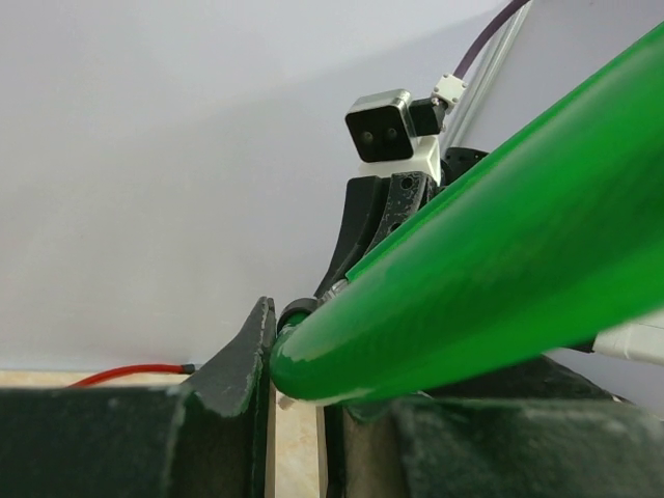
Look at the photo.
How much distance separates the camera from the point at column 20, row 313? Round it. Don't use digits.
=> fifty-six centimetres
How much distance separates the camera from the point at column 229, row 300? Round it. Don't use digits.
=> seventy-eight centimetres
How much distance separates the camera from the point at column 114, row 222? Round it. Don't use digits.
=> sixty centimetres
